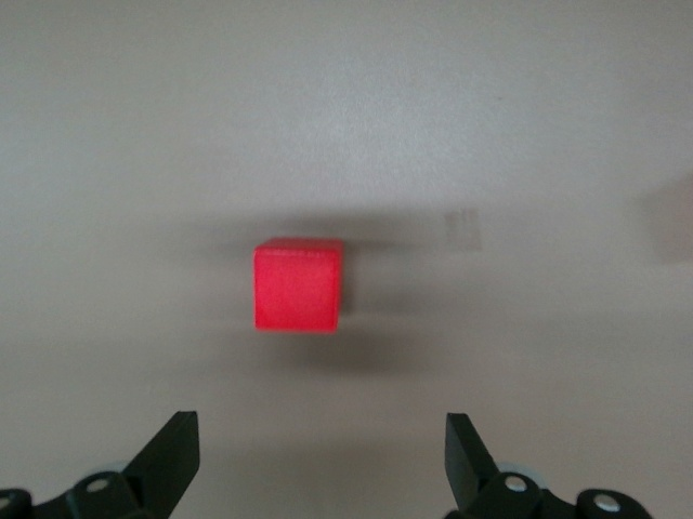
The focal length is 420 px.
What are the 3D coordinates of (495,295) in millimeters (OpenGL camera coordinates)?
(102, -22, -294)

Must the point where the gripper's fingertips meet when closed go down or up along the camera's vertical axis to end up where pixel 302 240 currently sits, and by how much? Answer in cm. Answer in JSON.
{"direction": "up", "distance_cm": 7.8}

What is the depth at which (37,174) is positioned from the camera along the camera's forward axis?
28.6 cm

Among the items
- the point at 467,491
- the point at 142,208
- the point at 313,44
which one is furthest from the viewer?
the point at 142,208

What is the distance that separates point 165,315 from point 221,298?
44mm

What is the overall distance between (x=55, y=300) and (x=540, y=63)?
37.1 cm

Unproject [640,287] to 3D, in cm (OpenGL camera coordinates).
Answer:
(20.3, -1.6, -29.0)

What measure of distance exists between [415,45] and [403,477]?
31.0 cm

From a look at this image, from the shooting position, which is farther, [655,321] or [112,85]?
[655,321]

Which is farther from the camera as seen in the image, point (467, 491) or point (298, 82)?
point (298, 82)

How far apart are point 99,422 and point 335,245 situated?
0.234 metres

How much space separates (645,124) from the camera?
0.883 ft

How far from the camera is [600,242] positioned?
285 mm

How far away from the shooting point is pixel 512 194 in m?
0.280

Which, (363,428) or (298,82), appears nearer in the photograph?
(298,82)

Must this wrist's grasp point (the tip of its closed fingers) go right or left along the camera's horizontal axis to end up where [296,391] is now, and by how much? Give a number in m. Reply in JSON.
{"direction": "left", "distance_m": 0.030}

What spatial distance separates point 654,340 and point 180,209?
1.139 feet

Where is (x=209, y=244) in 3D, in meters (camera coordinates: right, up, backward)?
(-0.098, 0.013, -0.293)

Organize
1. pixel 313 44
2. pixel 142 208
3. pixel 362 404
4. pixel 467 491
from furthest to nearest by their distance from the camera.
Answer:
pixel 362 404 → pixel 142 208 → pixel 313 44 → pixel 467 491

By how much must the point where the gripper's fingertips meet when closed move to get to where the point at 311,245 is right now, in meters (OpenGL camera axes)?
(-0.014, 0.074, -0.100)

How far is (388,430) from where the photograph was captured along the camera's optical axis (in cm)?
31.7

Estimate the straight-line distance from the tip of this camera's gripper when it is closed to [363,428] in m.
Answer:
0.167

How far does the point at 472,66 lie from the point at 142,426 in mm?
352

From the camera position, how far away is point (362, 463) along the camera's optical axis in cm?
32.3

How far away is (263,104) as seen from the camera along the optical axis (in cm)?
27.3

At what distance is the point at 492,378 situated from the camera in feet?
1.006

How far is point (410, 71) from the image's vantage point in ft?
0.875
